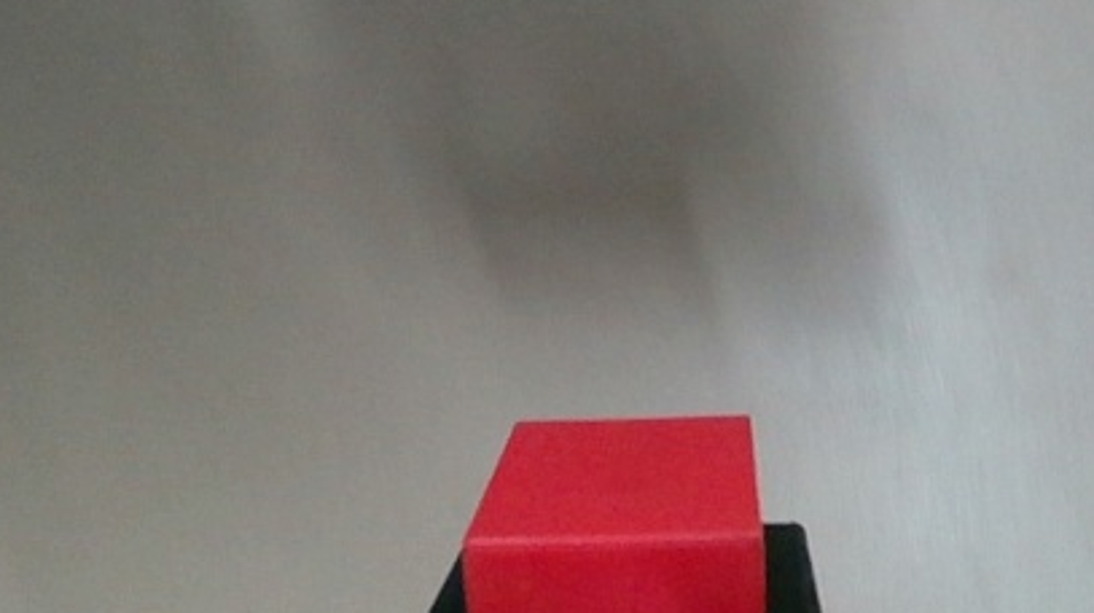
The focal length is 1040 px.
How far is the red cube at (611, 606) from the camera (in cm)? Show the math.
True span ~ 3.5 cm
Edges: (469, 610), (765, 603)
Span in pixels = sqrt((765 - 469)**2 + (610 - 603)**2) = 296 px
Distance from the camera = focal length * true span / span in pixels = 1040 * 3.5 / 296 = 12.3 cm
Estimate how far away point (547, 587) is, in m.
0.12
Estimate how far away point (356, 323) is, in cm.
25.4
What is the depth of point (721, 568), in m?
0.12
